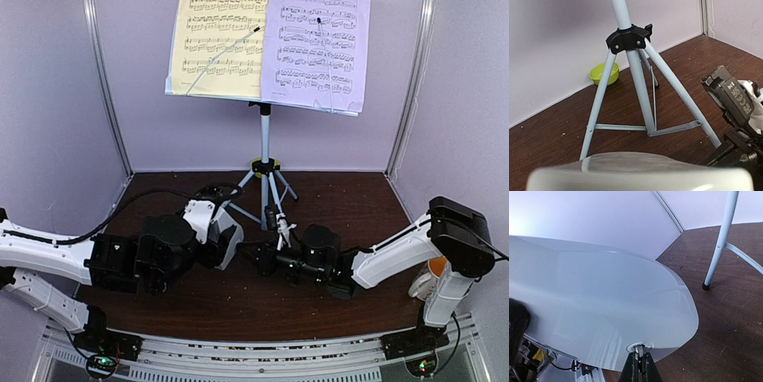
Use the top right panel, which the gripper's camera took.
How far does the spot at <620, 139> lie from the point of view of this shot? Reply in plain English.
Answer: It's about 43.9 cm away.
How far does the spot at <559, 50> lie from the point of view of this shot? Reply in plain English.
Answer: It's about 56.6 cm away.
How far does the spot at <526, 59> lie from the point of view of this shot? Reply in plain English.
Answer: It's about 51.7 cm away.
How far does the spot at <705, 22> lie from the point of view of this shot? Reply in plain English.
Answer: It's about 80.3 cm away.
